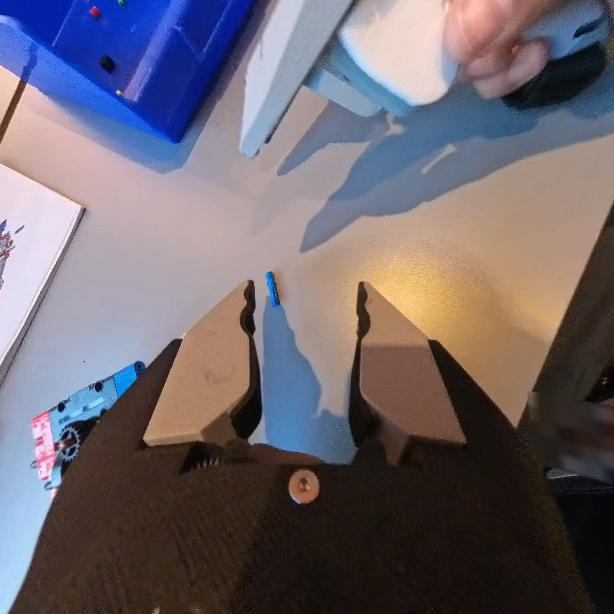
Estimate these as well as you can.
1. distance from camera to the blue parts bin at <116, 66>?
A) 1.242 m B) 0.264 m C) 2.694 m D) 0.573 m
B
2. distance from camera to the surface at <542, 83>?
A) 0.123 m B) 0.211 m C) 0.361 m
A
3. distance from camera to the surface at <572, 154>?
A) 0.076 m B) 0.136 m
B
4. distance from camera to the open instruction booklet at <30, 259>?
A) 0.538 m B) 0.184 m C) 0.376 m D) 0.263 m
D
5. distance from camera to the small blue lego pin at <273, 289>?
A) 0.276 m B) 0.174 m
B
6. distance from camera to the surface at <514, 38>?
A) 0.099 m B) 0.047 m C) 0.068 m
A
